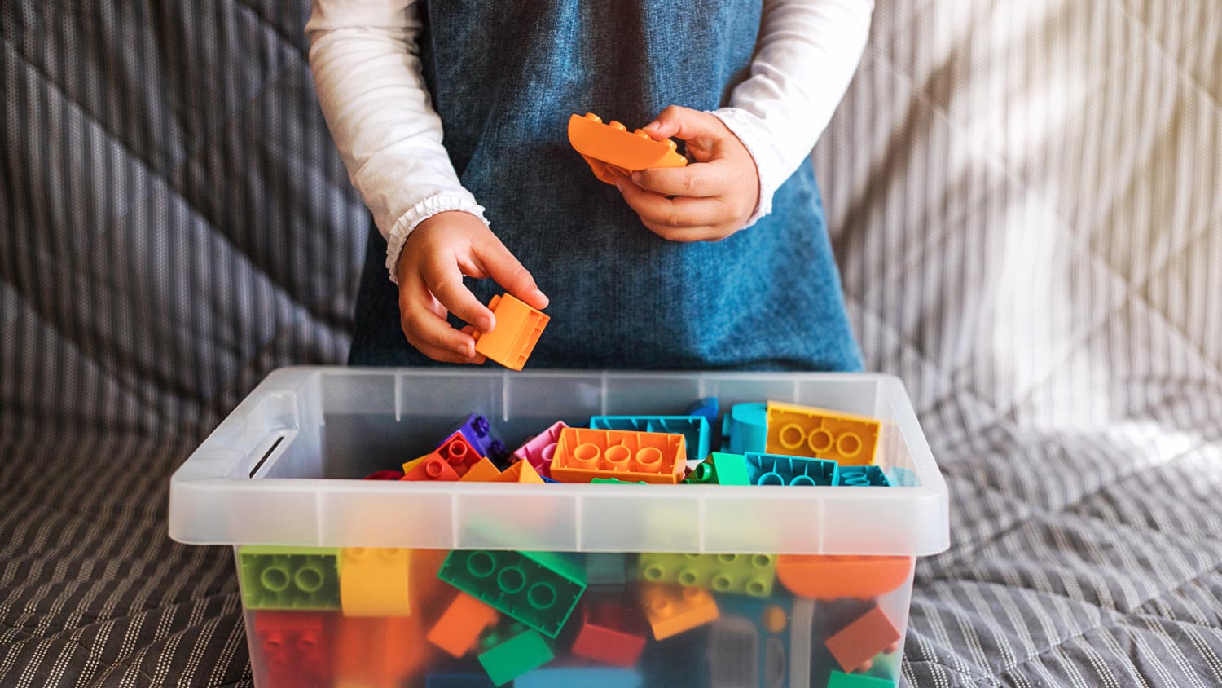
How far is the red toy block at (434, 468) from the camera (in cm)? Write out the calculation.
Edges: (402, 477), (459, 477)
Actual span: about 3.1 cm
Apparent span = 459 - 402 = 57 px
Focal length: about 990 px
Depth = focal length * actual span / apparent span = 990 * 3.1 / 57 = 53.8 cm
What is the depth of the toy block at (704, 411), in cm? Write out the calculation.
Edges: (688, 406), (717, 421)
Actual span: about 2.0 cm
Apparent span = sqrt((717 - 688)^2 + (421 - 406)^2) = 33 px
Depth = focal length * actual span / apparent span = 990 * 2.0 / 33 = 60.0 cm
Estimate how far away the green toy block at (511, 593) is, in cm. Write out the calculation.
Edges: (450, 552), (569, 616)
Actual span: about 6.4 cm
Apparent span = sqrt((569 - 450)^2 + (616 - 552)^2) = 135 px
Depth = focal length * actual span / apparent span = 990 * 6.4 / 135 = 46.9 cm
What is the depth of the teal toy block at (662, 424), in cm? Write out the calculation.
Edges: (589, 425), (710, 435)
Actual span: about 7.2 cm
Apparent span = sqrt((710 - 589)^2 + (435 - 425)^2) = 121 px
Depth = focal length * actual span / apparent span = 990 * 7.2 / 121 = 58.9 cm
